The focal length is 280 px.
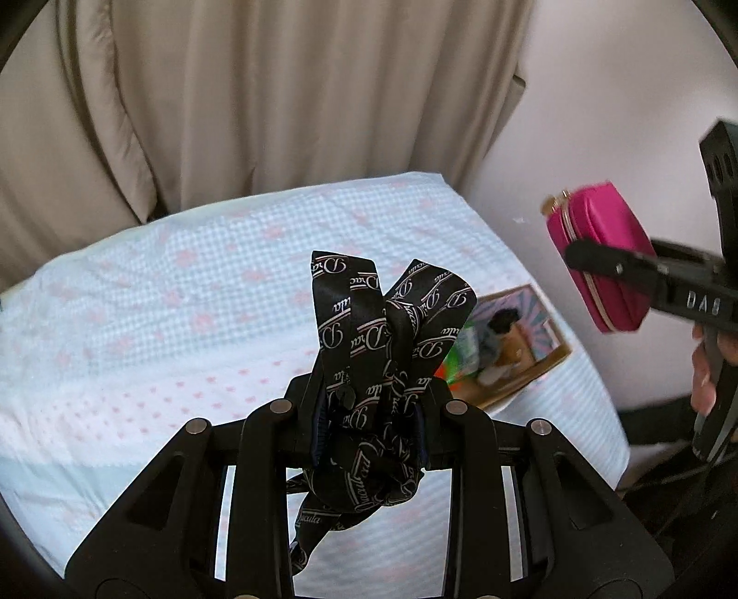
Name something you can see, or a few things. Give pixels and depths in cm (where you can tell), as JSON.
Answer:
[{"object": "bed", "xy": [162, 294], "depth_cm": 46.9}, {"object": "wall", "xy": [623, 92]}, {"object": "shallow cardboard box", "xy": [516, 350], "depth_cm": 46.2}, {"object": "black printed ribbon scarf", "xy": [392, 331], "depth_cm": 9.1}, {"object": "pouch", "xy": [610, 217], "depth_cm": 12.0}]

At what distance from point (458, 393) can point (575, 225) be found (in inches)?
15.43

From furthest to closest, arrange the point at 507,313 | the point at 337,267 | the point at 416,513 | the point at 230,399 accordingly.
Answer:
the point at 507,313 → the point at 230,399 → the point at 416,513 → the point at 337,267

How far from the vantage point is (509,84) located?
0.62 m

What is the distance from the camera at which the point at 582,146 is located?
0.53 meters

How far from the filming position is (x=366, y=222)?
2.126 feet

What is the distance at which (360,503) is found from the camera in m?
0.07

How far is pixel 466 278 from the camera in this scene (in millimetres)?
611

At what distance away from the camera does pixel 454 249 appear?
66.2 centimetres

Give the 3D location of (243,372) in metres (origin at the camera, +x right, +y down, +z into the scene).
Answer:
(-0.210, 0.144, 0.427)

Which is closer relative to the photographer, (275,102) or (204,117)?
(204,117)

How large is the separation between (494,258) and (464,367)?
0.37 meters

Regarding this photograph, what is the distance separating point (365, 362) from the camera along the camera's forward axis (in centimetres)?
8.2

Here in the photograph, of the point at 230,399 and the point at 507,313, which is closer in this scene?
the point at 230,399

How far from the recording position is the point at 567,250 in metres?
0.13

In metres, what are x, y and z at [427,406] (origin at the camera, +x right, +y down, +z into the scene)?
(0.017, 0.036, 0.079)

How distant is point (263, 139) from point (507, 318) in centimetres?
71.8

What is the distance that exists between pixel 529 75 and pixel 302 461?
0.97 m
